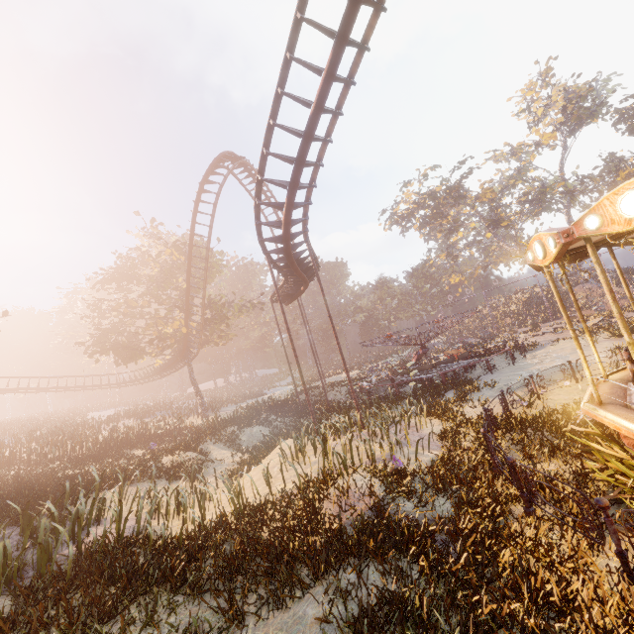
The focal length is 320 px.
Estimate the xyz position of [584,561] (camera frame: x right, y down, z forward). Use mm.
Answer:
(4299, 3918, 5086)

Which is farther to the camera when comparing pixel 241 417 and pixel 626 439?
pixel 241 417

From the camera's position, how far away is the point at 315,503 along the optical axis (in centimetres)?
754

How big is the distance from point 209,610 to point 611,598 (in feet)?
19.8

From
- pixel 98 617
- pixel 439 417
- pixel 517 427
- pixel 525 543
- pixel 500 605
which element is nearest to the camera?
pixel 500 605

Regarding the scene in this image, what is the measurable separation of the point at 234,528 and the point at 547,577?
626 cm

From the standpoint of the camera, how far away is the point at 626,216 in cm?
452

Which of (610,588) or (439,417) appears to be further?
(439,417)

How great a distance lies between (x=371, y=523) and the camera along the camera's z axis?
593 cm

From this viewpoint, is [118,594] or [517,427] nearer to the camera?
[118,594]

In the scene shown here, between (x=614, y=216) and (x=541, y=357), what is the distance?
19.1 metres

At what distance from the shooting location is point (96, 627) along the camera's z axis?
446cm

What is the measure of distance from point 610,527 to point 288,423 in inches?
768

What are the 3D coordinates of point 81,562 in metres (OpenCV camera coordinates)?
(-4.67, 4.87, 6.30)

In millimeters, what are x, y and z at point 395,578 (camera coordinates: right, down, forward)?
(1217, 4034, 4898)

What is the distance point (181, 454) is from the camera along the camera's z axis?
669 inches

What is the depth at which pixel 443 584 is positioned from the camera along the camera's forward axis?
4969 mm

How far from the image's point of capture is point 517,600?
14.2 feet

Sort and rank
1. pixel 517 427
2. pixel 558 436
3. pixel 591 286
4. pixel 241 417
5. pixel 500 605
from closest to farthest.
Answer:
1. pixel 500 605
2. pixel 558 436
3. pixel 517 427
4. pixel 241 417
5. pixel 591 286

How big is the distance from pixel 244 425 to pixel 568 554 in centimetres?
1845

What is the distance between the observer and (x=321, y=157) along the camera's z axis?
12.0 m

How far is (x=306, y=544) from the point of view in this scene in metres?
6.49

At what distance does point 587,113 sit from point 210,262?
176 feet
